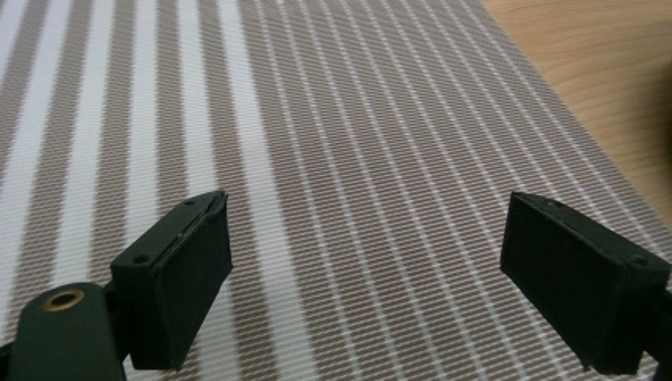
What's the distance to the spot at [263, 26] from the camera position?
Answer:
19.2 centimeters
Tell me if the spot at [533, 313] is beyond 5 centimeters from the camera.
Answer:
Yes
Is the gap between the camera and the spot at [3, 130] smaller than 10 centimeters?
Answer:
No
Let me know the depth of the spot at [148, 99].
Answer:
15.8 centimeters
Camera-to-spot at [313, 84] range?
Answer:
17.0 centimeters
